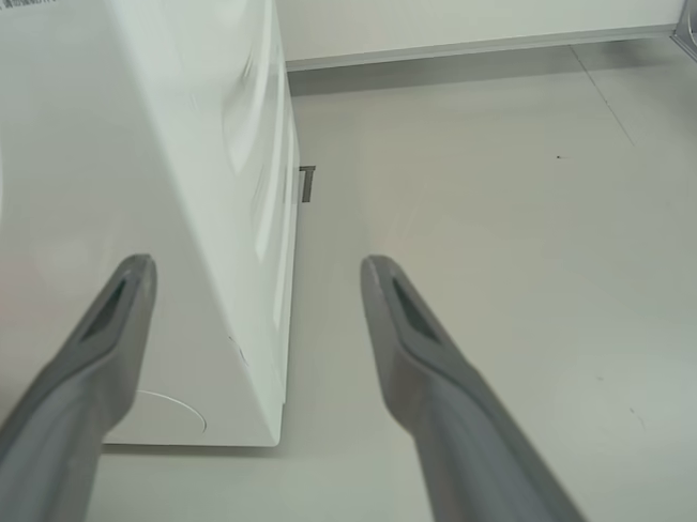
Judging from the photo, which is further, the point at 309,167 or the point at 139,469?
the point at 309,167

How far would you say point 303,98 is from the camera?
2.843 ft

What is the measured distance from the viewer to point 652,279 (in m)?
0.599

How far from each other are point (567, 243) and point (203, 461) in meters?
0.451

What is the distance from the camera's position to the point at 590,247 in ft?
2.071

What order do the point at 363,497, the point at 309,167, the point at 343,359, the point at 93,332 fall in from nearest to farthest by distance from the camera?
the point at 93,332 < the point at 363,497 < the point at 343,359 < the point at 309,167

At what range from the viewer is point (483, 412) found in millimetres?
74

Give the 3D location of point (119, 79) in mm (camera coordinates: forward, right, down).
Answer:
(184, -86, -69)

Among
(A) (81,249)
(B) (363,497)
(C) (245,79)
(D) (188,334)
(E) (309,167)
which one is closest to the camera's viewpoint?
(A) (81,249)

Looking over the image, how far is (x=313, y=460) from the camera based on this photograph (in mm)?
469

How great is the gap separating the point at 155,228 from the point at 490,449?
0.210 metres

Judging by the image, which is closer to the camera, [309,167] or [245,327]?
[245,327]

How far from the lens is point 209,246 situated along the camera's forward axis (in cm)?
26.6

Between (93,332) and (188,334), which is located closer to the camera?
(93,332)

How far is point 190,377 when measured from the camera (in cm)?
35.6

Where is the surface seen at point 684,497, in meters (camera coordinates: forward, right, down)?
(0.457, 0.249, 0.178)

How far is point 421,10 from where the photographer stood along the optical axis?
2.527 feet

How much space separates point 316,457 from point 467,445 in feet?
1.412

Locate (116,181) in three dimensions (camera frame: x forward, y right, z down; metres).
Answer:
(0.220, -0.104, -0.035)

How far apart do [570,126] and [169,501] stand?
0.686m

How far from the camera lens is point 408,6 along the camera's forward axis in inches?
30.06

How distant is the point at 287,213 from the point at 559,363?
292 mm

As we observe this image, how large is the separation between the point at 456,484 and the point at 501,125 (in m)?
0.779
